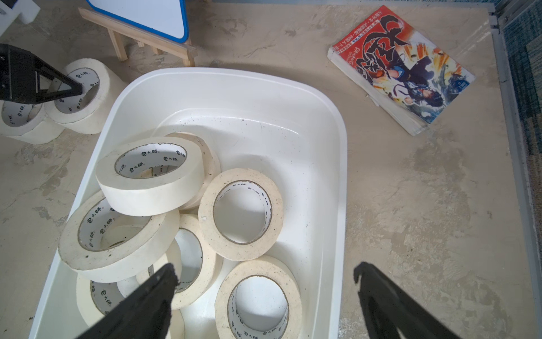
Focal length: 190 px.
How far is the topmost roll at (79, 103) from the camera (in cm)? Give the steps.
Physical span ≈ 11.9 cm
Endpoints: (67, 127), (102, 63)
Apparent span = sqrt((102 - 67)^2 + (127 - 63)^2) = 73 px
Distance from the camera = focal length * physical span / apparent span = 190 * 11.9 / 73 = 31.0 cm
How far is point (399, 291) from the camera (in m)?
0.073
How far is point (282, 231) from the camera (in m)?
0.306
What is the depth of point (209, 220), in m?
0.248
